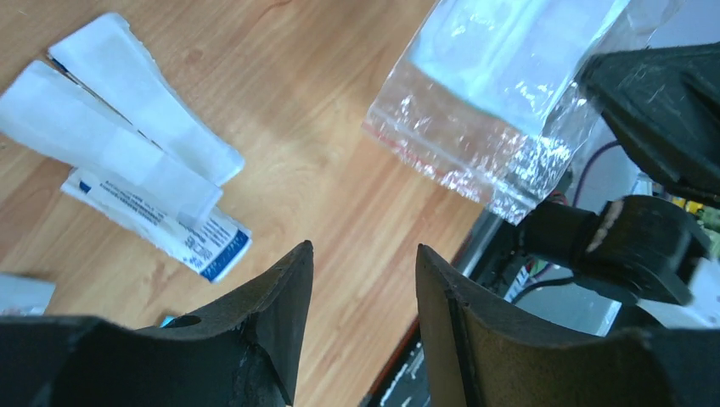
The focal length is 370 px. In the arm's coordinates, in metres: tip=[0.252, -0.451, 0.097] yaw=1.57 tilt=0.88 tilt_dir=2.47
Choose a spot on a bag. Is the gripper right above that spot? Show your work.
Bag: pixel (501, 102)
Going straight down, the gripper lands at: (274, 207)
Offset right in the image ≈ 0.053 m
Offset up in the image ≈ 0.060 m
Image right, in the arm's axes = (cos(yaw), sin(yaw)) = (cos(1.57), sin(1.57)) = (0.001, 1.000)
Image up, in the arm's axes = (-sin(yaw), cos(yaw)) = (-1.000, 0.001)
Move = offset right · image right + offset up · image up = 0.053 · (0.001, 1.000) + 0.060 · (-1.000, 0.001) = (-0.060, 0.053) m
Goal = tip + move = (0.252, -0.451) + (-0.060, 0.053) = (0.192, -0.398) m
Length of the move = √((-0.060)² + 0.053²) = 0.080 m
Lined up (within 0.02 m)? 0.080 ≥ 0.02, so no
